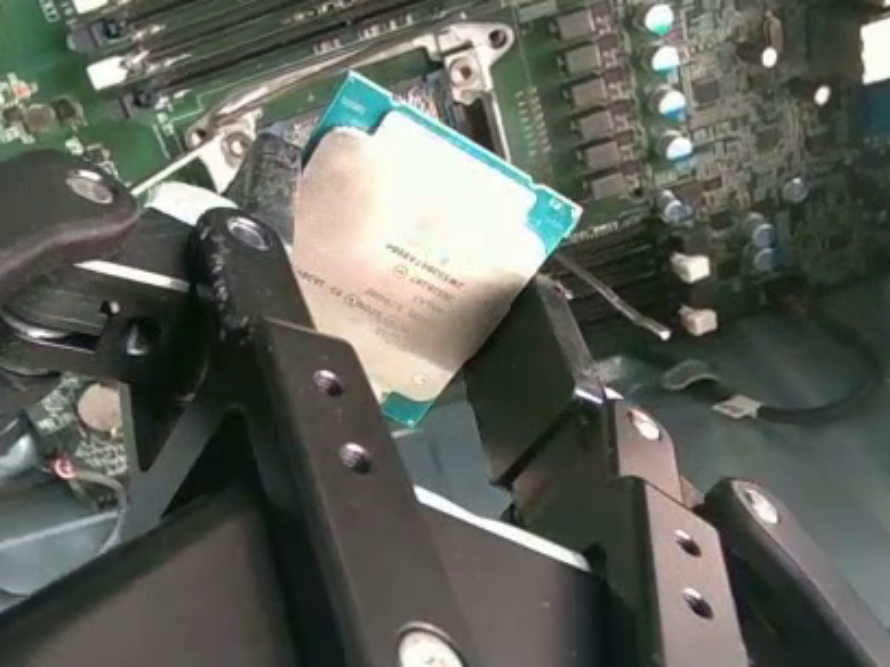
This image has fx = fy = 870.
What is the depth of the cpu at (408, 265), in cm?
14.4
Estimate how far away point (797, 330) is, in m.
0.29
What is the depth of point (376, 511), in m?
0.07
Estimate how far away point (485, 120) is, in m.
0.27
